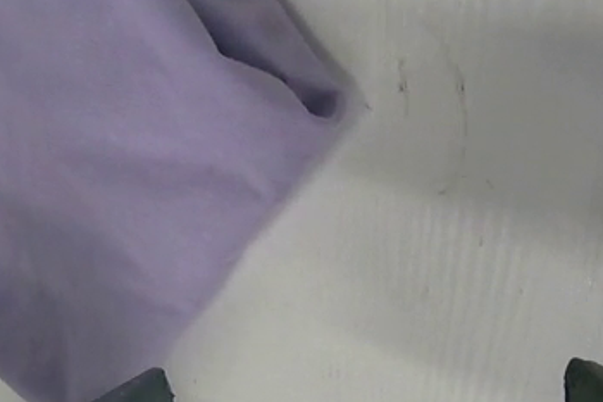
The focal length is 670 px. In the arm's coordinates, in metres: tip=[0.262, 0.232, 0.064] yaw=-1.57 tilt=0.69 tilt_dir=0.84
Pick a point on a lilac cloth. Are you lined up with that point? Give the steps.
Lilac cloth: at (74, 97)
Spot straight below the gripper: (473, 287)
Error right in the image ≈ -0.139 m
Error up in the image ≈ 0.045 m
Image right, in the arm's axes = (cos(yaw), sin(yaw)) = (cos(-1.57), sin(-1.57)) = (0.001, -1.000)
Image up, in the arm's axes = (-sin(yaw), cos(yaw)) = (1.000, 0.001)
Move = error right · image right + error up · image up = -0.139 · (0.001, -1.000) + 0.045 · (1.000, 0.001) = (0.045, 0.139) m
Target = tip + move = (0.262, 0.232) + (0.045, 0.139) = (0.307, 0.371) m
Distance to move = √(0.045² + 0.139²) = 0.146 m
Lined up (within 0.02 m)? 0.146 ≥ 0.02, so no
